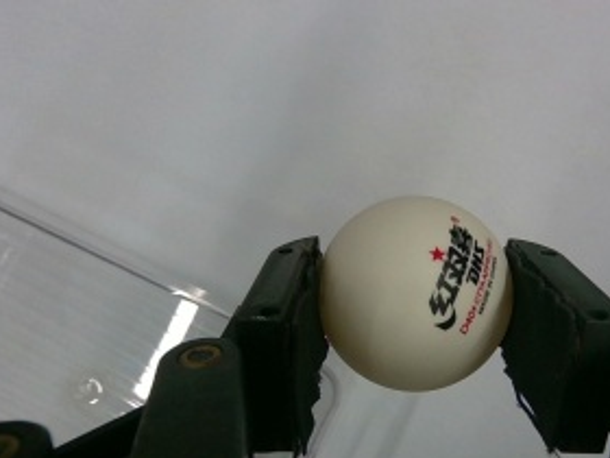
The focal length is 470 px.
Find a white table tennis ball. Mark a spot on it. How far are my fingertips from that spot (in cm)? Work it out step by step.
Where the fingertips would meet: at (408, 293), depth ~ 11.4 cm
White table tennis ball: at (415, 273), depth ~ 8.5 cm
Forward = object depth - fingertip depth = 8.5 - 11.4 = -2.9 cm
Right of the fingertips ~ -0.1 cm
Down from the fingertips ~ -0.5 cm
Total distance = sqrt(forward**2 + right**2 + down**2) = sqrt((-2.9)**2 + (-0.1)**2 + (-0.5)**2) = 2.9 cm
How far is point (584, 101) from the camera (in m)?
0.257
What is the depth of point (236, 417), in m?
0.058
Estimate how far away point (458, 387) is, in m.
0.249
